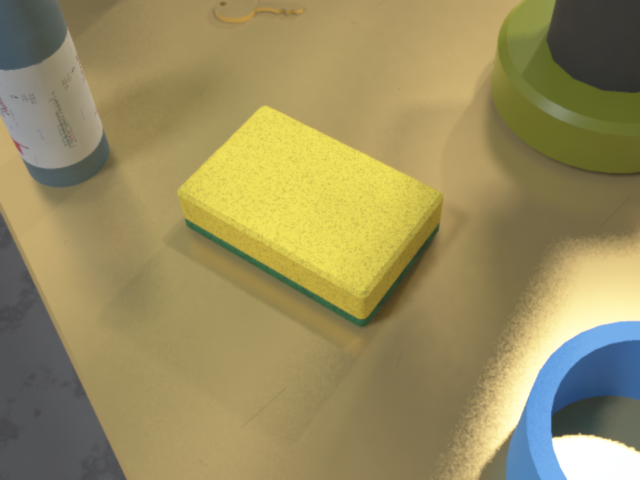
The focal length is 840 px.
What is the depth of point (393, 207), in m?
0.377
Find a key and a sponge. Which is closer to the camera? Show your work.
Key: at (249, 9), depth ≈ 49.8 cm
Sponge: at (312, 213), depth ≈ 37.6 cm
Depths: 37.6 < 49.8
Closer: sponge
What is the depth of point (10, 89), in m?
0.371
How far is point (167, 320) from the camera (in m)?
0.378
